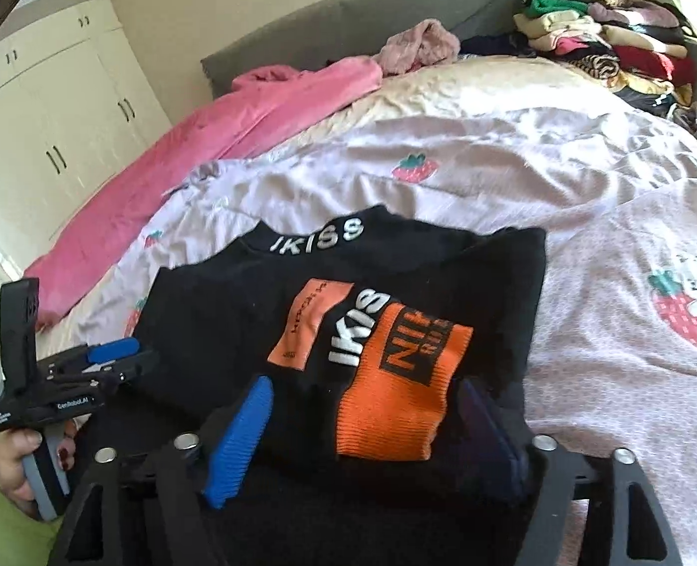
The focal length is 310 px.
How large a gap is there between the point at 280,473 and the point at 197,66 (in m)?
2.798

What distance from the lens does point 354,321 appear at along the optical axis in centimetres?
17.6

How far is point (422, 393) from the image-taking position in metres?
0.141

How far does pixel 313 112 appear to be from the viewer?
31.53 inches

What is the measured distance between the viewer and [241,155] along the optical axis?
29.83 inches

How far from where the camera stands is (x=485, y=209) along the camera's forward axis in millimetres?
243

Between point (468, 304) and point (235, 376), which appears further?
point (235, 376)

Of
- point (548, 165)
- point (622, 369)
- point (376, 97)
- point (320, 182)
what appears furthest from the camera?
point (376, 97)

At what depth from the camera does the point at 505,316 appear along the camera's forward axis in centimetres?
14.6

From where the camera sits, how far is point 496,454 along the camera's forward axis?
68mm

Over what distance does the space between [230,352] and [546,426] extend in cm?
20.8

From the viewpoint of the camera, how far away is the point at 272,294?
9.43 inches

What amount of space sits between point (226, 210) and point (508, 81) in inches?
32.14

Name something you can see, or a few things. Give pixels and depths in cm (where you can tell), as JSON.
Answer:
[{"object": "grey headboard", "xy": [367, 19]}, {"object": "orange ribbed cuff", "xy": [397, 388], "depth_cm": 14.7}]

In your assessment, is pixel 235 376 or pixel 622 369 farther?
pixel 235 376

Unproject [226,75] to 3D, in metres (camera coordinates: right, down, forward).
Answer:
(-0.895, -1.510, 1.708)

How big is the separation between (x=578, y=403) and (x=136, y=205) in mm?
989

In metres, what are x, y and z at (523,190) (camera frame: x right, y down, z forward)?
(0.159, -0.088, 0.240)
